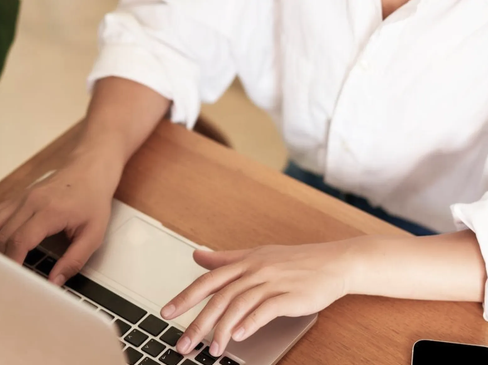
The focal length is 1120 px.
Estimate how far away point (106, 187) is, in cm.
105.1
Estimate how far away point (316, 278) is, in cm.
94.8
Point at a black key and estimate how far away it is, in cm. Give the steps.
Location: (105, 298)
Endpoints: (41, 262), (143, 316)
Apparent size = √((143 − 41)² + (316 − 262)²) = 115 px
True size ≈ 10.1 cm
Distance from the camera = focal length × true size ÷ apparent size = 1120 × 10.1 ÷ 115 = 98.4 cm
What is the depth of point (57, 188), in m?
1.039
